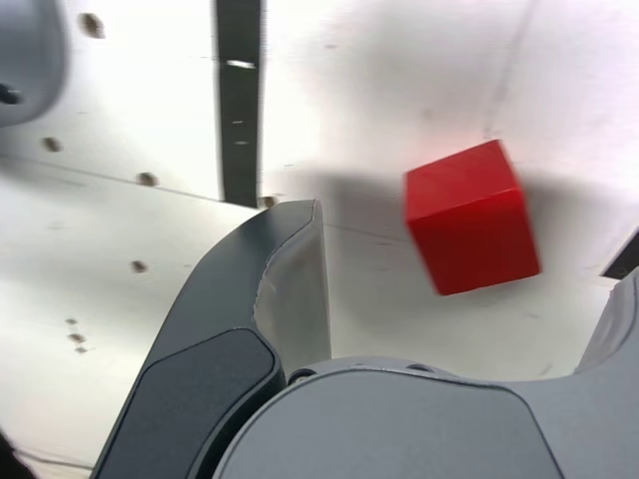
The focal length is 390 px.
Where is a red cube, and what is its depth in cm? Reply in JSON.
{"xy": [466, 219], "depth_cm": 13.7}
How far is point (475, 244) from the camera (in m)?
0.14
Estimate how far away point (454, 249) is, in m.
0.15
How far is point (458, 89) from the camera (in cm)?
14.7
